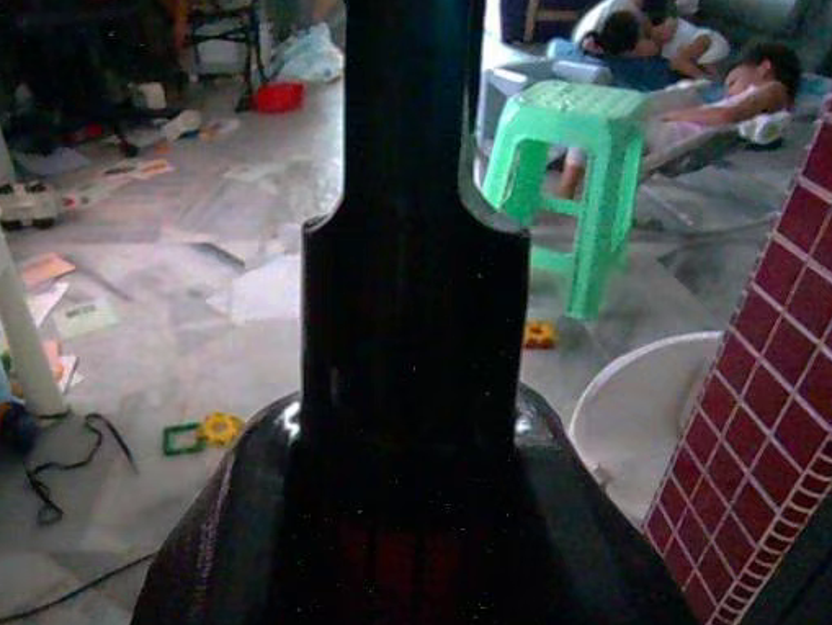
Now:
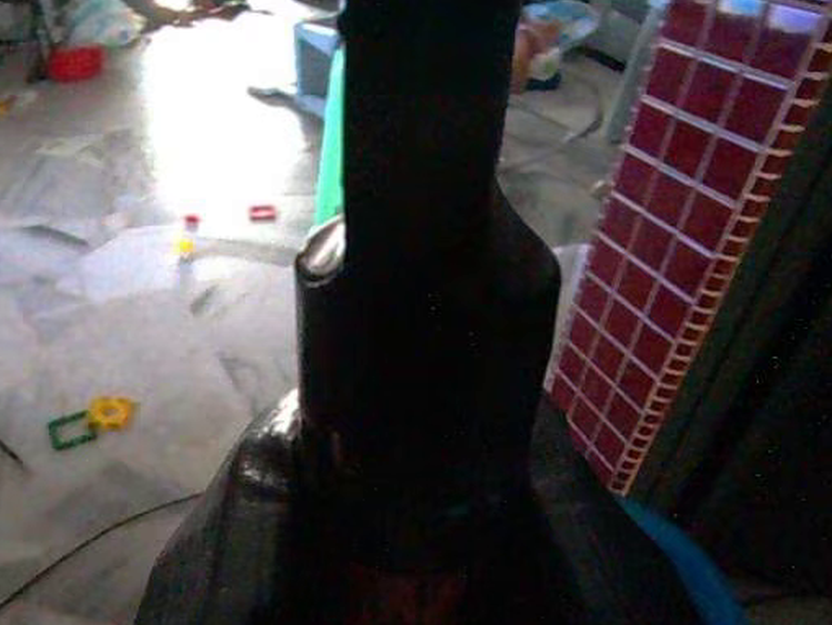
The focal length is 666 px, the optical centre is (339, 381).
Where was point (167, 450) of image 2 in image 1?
hidden
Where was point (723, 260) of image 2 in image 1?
out of view
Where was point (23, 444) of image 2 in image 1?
[139, 444]
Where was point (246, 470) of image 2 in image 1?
on the gripper
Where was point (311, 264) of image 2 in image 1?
moved
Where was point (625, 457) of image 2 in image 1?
[731, 591]
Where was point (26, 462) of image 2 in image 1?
[137, 461]
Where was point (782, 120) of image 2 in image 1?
out of view
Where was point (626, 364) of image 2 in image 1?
[744, 483]
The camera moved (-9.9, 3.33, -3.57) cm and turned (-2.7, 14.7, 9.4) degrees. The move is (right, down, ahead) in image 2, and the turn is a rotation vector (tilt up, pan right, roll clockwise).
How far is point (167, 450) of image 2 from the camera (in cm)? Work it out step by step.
Same point in image 1: hidden, so can't triangulate
Estimated depth ≈ 104.7 cm
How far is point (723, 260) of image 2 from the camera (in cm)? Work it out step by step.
Same point in image 1: out of view, so can't triangulate
Estimated depth ≈ 58.8 cm
